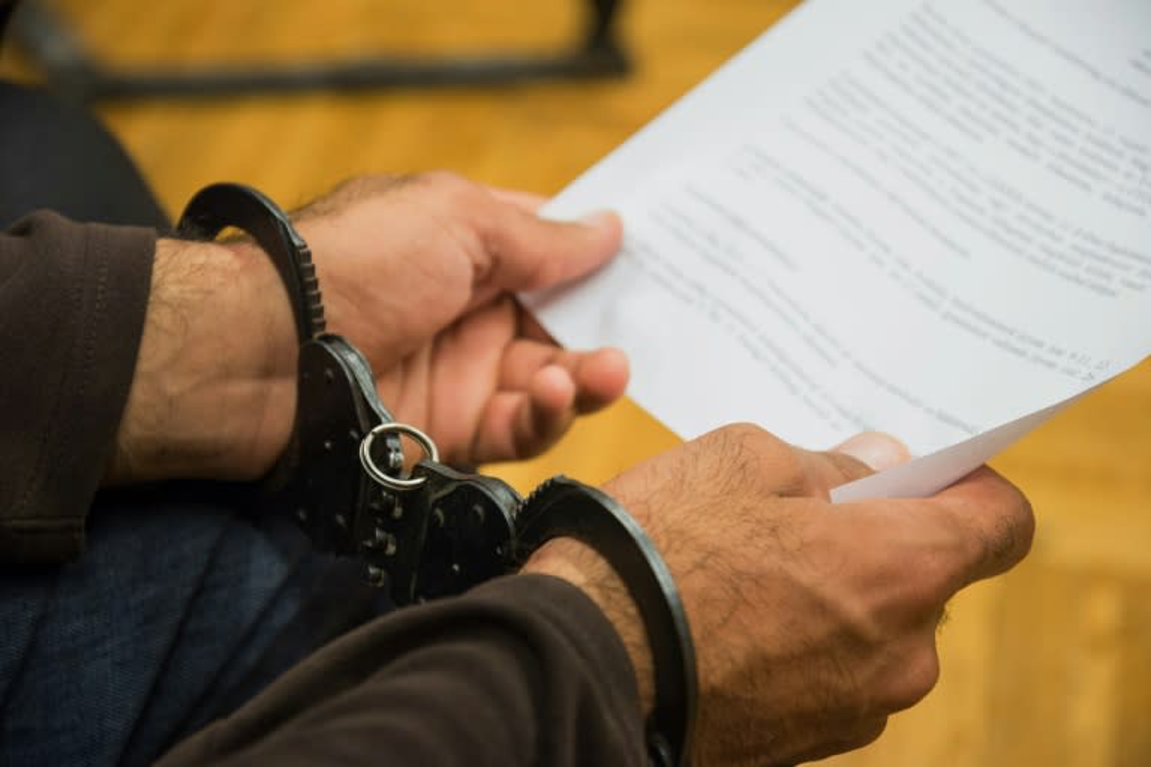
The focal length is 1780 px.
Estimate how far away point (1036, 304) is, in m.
0.55
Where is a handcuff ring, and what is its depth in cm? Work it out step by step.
Location: (384, 475)
Opposite edges: (360, 460), (438, 450)
Apparent span = sqrt((438 - 360)^2 + (460 - 450)^2) = 79 px
Real span: about 2.3 cm
Distance from the camera = focal length * real span / apparent span = 1780 * 2.3 / 79 = 51.8 cm
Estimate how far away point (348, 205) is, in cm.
60.7
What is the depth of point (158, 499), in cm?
57.0
